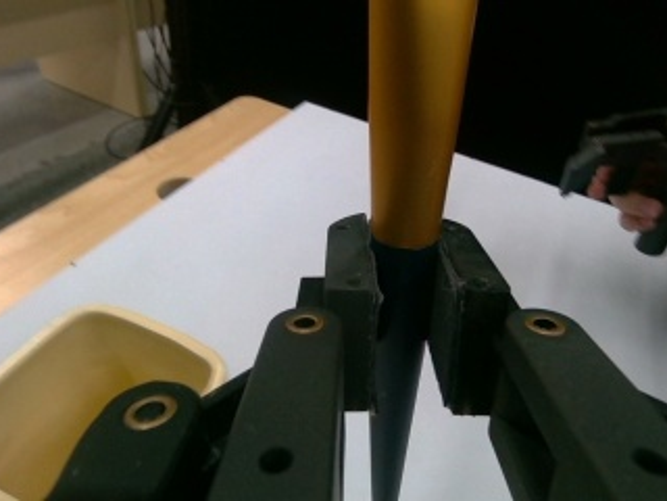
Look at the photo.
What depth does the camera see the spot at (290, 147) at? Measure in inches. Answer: 21.8 inches
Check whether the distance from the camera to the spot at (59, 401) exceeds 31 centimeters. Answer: no
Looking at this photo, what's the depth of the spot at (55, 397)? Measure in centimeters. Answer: 21.2 centimeters
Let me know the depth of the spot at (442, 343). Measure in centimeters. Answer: 8.6 centimeters
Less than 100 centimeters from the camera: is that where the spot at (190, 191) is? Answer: yes
